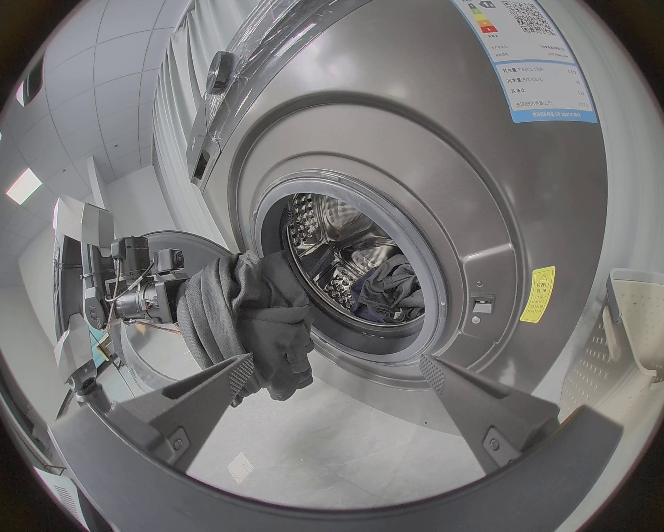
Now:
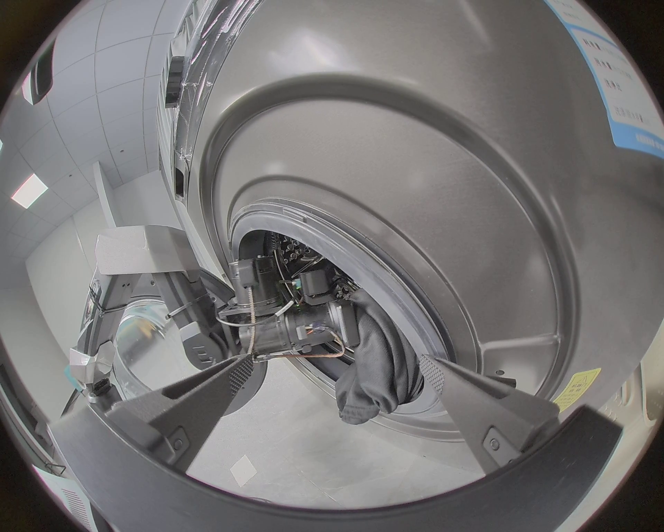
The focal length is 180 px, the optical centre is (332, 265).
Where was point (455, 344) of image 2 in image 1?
[443, 262]
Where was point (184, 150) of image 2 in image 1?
[218, 132]
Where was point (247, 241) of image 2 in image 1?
[271, 212]
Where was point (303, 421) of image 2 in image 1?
[306, 401]
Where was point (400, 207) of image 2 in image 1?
[402, 167]
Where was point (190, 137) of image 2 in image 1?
[229, 121]
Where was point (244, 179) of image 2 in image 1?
[283, 155]
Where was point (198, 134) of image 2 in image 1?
[241, 119]
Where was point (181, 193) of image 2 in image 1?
[199, 176]
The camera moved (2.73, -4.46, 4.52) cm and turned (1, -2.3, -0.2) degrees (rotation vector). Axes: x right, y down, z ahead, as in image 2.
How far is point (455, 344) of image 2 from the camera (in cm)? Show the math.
Same point in image 1: (443, 262)
Lens distortion: too large to triangulate
Depth ≈ 8.6 cm
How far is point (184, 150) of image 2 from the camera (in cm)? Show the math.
Same point in image 1: (218, 132)
Lens distortion: too large to triangulate
Depth ≈ 16.1 cm
